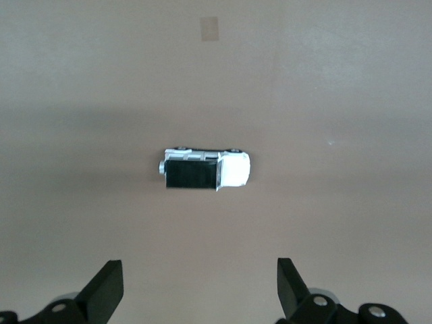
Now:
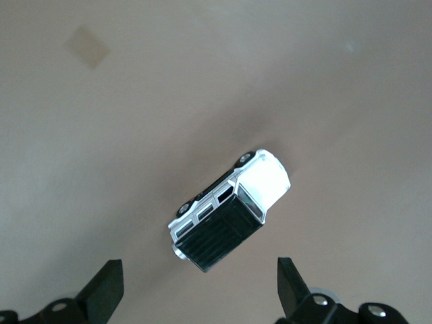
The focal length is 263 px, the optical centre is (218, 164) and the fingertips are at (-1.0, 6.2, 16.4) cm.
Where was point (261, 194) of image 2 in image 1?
[227, 174]
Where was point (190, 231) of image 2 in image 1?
[179, 161]
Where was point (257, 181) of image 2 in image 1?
[231, 166]
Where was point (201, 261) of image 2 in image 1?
[169, 181]
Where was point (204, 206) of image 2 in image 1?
[195, 155]
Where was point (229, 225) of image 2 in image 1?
[200, 174]
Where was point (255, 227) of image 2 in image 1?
[211, 187]
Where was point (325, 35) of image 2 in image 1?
[323, 126]
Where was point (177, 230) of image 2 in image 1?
[171, 156]
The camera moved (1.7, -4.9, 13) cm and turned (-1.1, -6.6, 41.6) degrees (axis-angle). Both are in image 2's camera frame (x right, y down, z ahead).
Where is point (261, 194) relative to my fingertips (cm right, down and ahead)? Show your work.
Same point in image 1: (227, 174)
Lens distortion: small
With the camera's turn undone = (227, 174) rotated by (1.1, 6.6, -41.6) degrees = (258, 150)
Disparity in y = 150 - 194 = -44 px
Pixels from centre = 150 - 164 = -14 px
Depth = (focal length · move down - pixels from centre · move ahead) / disparity = (263 · (-4.9) - (-14) · 13) / (-44) = (-1288.7 - (-182)) / (-44) = -1106.7 / (-44) = 25.2 cm
Right of the camera = (x - centre x) · depth / focal length = (261 - 218) · 25.2 / 263 = 4.1 cm
Down from the camera = (y - centre y) · depth / focal length = (194 - 164) · 25.2 / 263 = 2.9 cm
From the fingertips = (right, down, depth) - fingertips = (4.1, 2.9, 25.2) - (-1.0, 6.2, 16.4) = (5.1, -3.3, 8.8) cm
Would the fingertips close on that exact spot? no
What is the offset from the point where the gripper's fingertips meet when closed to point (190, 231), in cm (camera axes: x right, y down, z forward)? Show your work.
Same point in image 1: (179, 161)
Lens distortion: small
With the camera's turn undone = (179, 161) rotated by (1.1, 6.6, -41.6) degrees = (213, 172)
Disparity in y = 172 - 231 = -59 px
Pixels from centre = 172 - 164 = 8 px
Depth = (focal length · move down - pixels from centre · move ahead) / disparity = (263 · (-4.9) - 8 · 13) / (-59) = (-1288.7 - 104) / (-59) = -1392.7 / (-59) = 23.6 cm
Right of the camera = (x - centre x) · depth / focal length = (190 - 218) · 23.6 / 263 = -2.5 cm
Down from the camera = (y - centre y) · depth / focal length = (231 - 164) · 23.6 / 263 = 6.0 cm
From the fingertips = (right, down, depth) - fingertips = (-2.5, 6.0, 23.6) - (-1.0, 6.2, 16.4) = (-1.5, -0.2, 7.2) cm
Would the fingertips close on that exact spot? no
